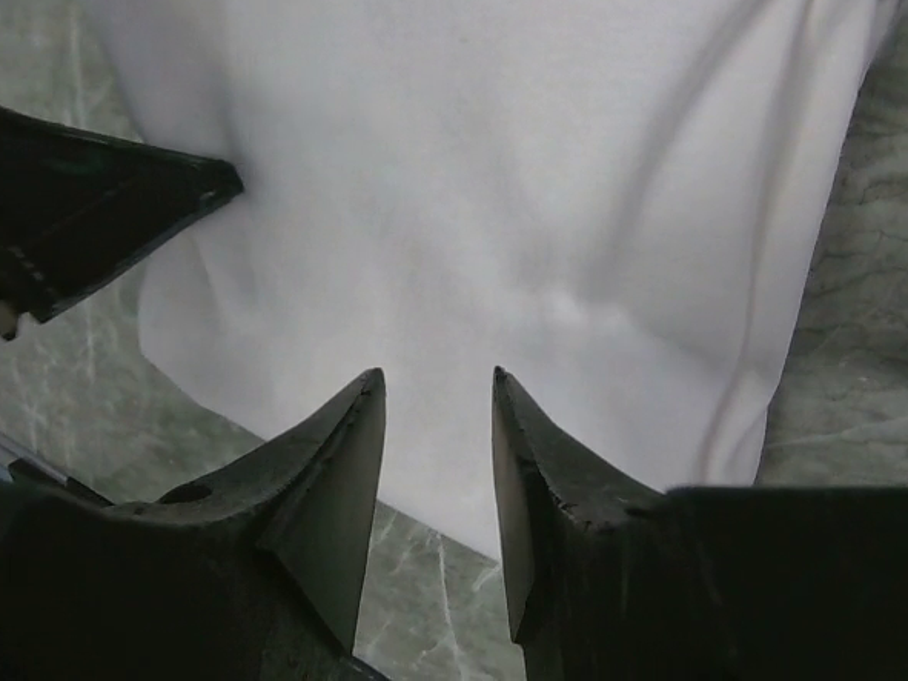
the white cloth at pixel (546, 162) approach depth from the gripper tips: 0.063m
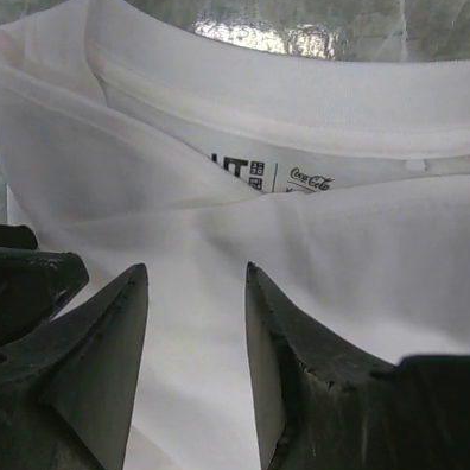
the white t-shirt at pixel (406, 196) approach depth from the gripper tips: 0.025m
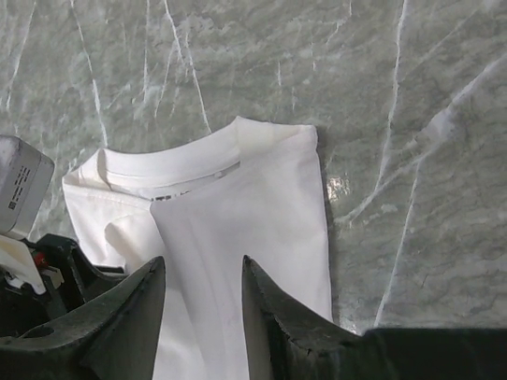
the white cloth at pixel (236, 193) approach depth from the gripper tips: 0.107m
